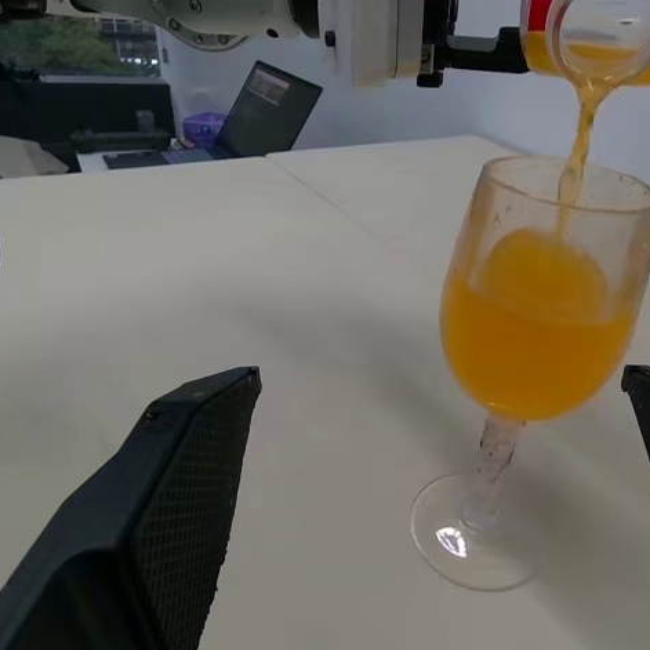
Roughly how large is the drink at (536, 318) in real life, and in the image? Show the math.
Physical size ≈ 6.2 cm
Endpoints: (458, 380), (600, 268)
Size in pixels = √((600 − 458)² + (380 − 268)²) = 181 px
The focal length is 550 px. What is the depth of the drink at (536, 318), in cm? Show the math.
Distance = focal length × physical size / size in pixels = 550 × 6.2 / 181 = 18.8 cm
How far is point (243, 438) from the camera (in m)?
0.10
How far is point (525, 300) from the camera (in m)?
0.17
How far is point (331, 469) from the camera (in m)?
0.29
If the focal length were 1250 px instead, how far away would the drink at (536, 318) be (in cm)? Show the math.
Distance = focal length × physical size / size in pixels = 1250 × 6.2 / 181 = 42.8 cm
